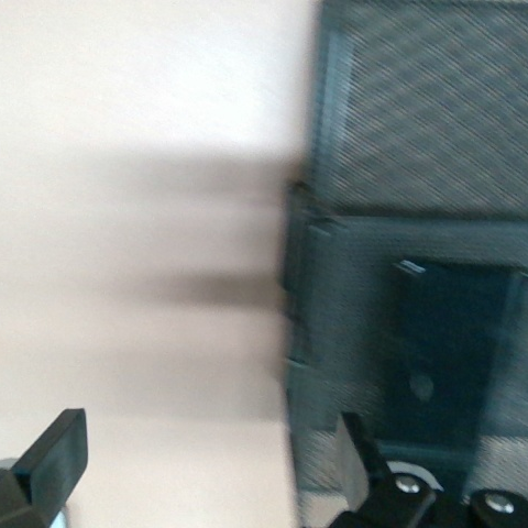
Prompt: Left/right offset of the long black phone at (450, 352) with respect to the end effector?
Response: 13.1 cm right.

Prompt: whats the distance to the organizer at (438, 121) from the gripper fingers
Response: 29.0 cm.

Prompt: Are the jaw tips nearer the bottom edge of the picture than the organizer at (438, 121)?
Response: Yes.

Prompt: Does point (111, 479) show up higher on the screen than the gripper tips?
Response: No.

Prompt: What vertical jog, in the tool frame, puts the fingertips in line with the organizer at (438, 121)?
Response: 15.2 cm up.

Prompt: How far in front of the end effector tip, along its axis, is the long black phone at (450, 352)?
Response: 8.0 cm.

